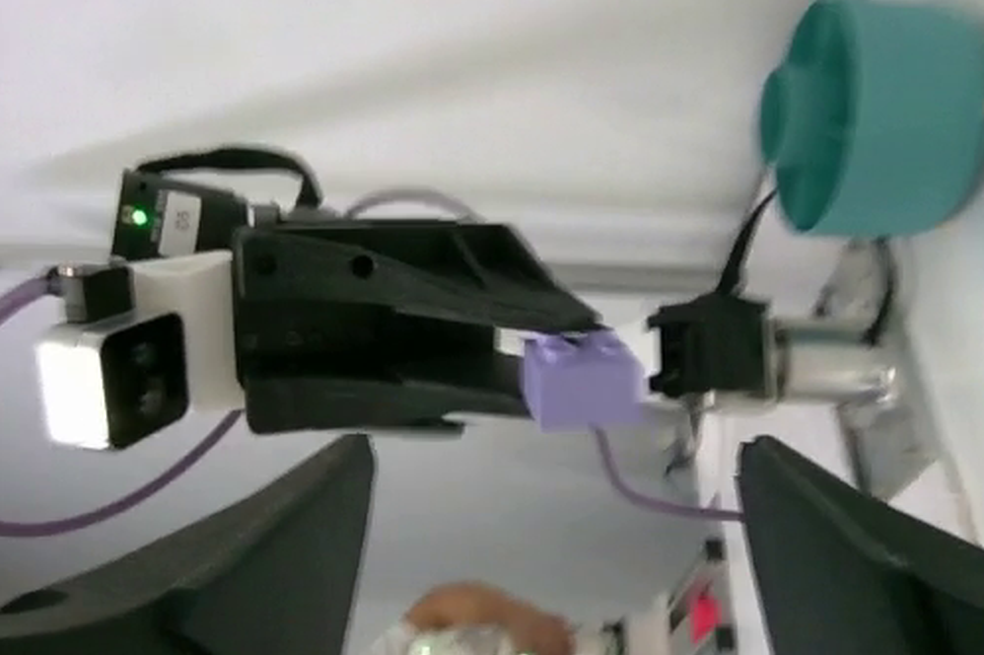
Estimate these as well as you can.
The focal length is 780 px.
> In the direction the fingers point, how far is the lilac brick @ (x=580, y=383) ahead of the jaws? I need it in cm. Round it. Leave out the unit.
6
